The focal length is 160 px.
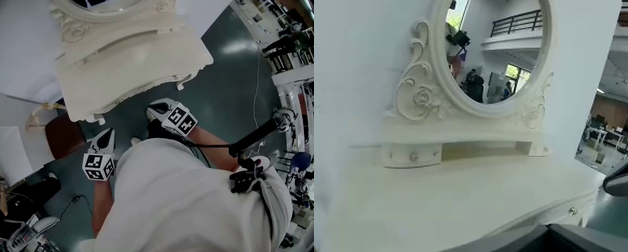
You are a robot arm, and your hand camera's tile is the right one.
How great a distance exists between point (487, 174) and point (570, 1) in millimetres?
933

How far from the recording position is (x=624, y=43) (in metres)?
2.116

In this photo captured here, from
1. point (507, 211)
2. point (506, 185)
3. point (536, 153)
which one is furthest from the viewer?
point (536, 153)

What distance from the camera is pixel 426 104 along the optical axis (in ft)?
1.942

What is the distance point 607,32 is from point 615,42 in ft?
8.363

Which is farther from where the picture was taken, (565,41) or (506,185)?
(565,41)

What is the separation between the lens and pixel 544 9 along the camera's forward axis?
2.121 ft

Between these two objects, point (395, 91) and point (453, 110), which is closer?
point (395, 91)

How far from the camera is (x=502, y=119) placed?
738 millimetres

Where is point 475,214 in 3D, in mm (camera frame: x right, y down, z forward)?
(-2, 201, 355)

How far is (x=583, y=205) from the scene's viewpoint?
509 millimetres

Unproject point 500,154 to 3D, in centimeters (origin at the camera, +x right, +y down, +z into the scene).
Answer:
(12.2, 12.1, 70.3)

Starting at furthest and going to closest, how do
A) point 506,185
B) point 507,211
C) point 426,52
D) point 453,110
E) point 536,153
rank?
point 536,153
point 453,110
point 426,52
point 506,185
point 507,211

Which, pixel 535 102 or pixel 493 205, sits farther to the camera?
pixel 535 102

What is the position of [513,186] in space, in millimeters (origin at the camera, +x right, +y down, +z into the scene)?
(121, 188, 475)

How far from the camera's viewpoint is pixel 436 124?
2.087 ft

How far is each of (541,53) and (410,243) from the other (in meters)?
0.856

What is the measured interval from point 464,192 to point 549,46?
2.370ft

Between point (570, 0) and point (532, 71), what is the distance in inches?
17.70

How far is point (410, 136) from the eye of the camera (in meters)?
0.509

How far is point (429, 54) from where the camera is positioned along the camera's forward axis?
0.552m

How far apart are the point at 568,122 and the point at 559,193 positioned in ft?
2.243

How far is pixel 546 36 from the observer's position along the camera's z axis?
0.693 meters
